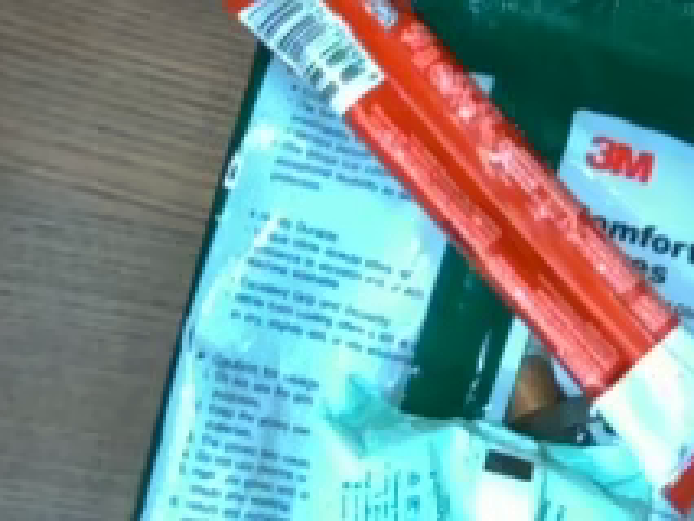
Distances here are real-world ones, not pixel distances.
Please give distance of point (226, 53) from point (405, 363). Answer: 8.5 centimetres
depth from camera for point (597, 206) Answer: 23.9 centimetres
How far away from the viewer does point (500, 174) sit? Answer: 23.1 centimetres
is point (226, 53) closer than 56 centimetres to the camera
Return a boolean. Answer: true
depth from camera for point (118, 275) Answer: 25.8 centimetres
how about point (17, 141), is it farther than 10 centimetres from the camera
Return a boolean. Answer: true
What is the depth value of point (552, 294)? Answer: 22.6 centimetres
